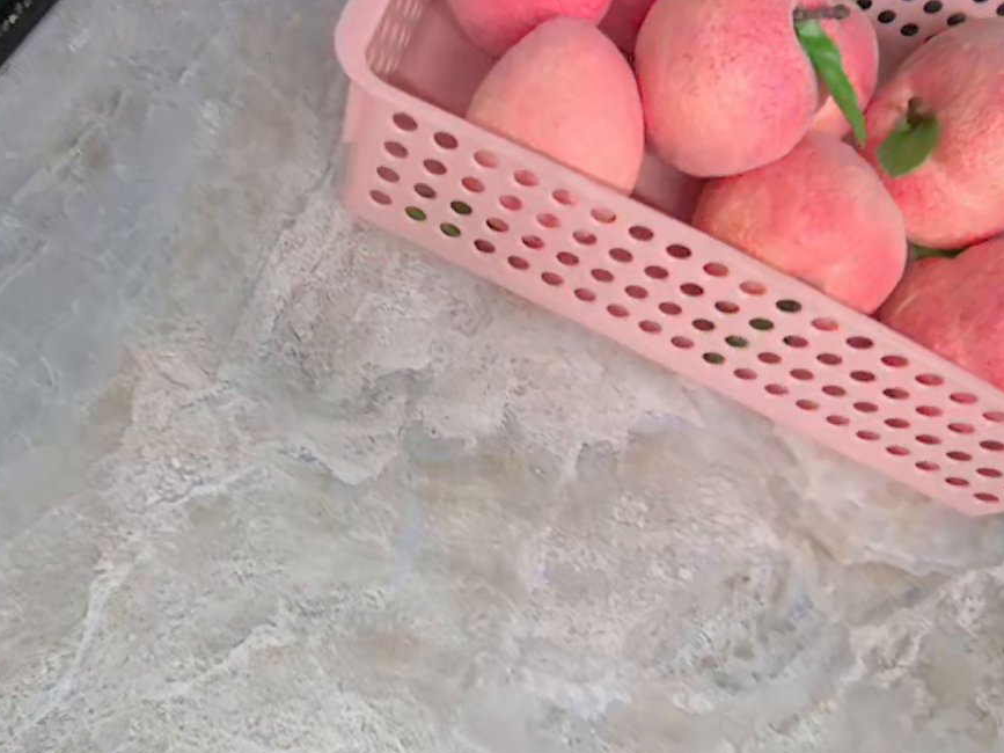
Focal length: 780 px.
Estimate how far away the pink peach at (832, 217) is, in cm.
30.5
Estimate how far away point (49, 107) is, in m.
0.310
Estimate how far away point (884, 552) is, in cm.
34.5
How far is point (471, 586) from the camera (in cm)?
29.2
